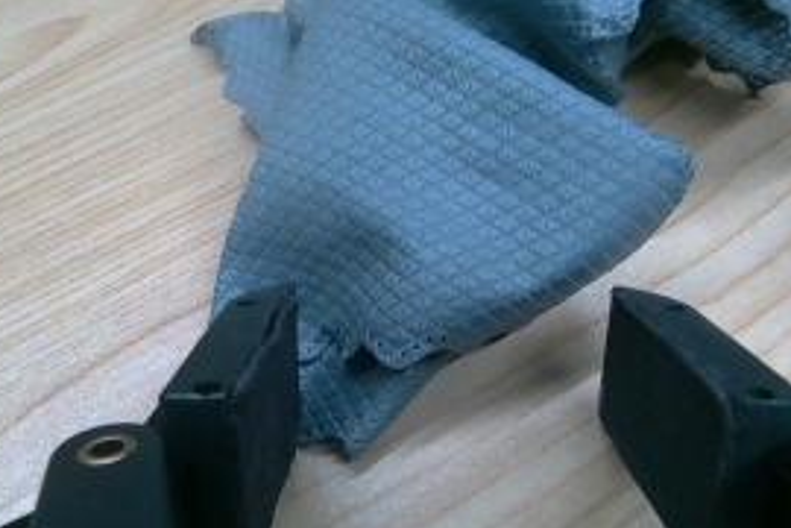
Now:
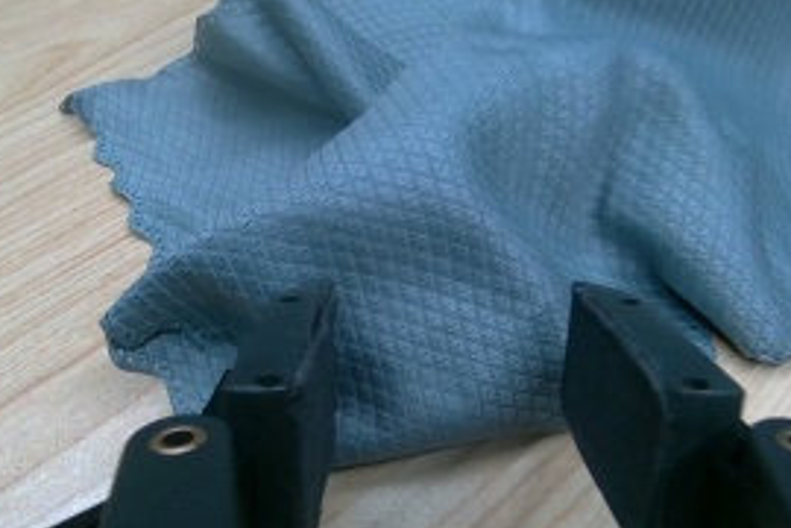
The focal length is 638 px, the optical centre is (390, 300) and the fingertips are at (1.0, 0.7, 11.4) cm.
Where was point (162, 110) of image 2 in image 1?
[294, 46]
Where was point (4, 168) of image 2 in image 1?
[134, 97]
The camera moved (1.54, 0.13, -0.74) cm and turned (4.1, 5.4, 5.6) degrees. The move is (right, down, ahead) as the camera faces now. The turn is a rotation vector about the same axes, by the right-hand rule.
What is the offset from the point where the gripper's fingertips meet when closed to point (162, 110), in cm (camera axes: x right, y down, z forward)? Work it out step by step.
In image 1: (294, 46)
Lens distortion: small
Corrected for the turn = (294, 46) rotated by (-4.1, -5.4, -5.6) degrees = (213, 106)
Parallax in x = 213 - 162 = 51 px
Pixels from centre = 213 - 390 = -177 px
Depth = (focal length × move right - pixels from centre × move ahead) / parallax = (638 × 1.54 - (-177) × (-0.74)) / 51 = (982.52 - 130.98) / 51 = 851.54 / 51 = 16.7 cm
Right of the camera = (x - centre x) × depth / focal length = (162 - 390) × 16.7 / 638 = -6.0 cm
Down from the camera = (y - centre y) × depth / focal length = (110 - 300) × 16.7 / 638 = -5.0 cm
From the fingertips = (right, down, depth) - fingertips = (-6.0, -5.0, 16.7) - (1.0, 0.7, 11.4) = (-7.0, -5.7, 5.3) cm
Between the fingers? no
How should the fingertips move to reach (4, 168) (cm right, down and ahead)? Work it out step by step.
In image 1: (134, 97)
Lens distortion: small
Corrected for the turn = (134, 97) rotated by (-4.1, -5.4, -5.6) degrees = (50, 168)
Parallax in x = 50 - 4 = 46 px
Pixels from centre = 50 - 390 = -340 px
Depth = (focal length × move right - pixels from centre × move ahead) / parallax = (638 × 1.54 - (-340) × (-0.74)) / 46 = (982.52 - 251.6) / 46 = 730.92 / 46 = 15.9 cm
Right of the camera = (x - centre x) × depth / focal length = (4 - 390) × 15.9 / 638 = -9.6 cm
Down from the camera = (y - centre y) × depth / focal length = (168 - 300) × 15.9 / 638 = -3.3 cm
From the fingertips = (right, down, depth) - fingertips = (-9.6, -3.3, 15.9) - (1.0, 0.7, 11.4) = (-10.6, -4.0, 4.5) cm
Between the fingers? no
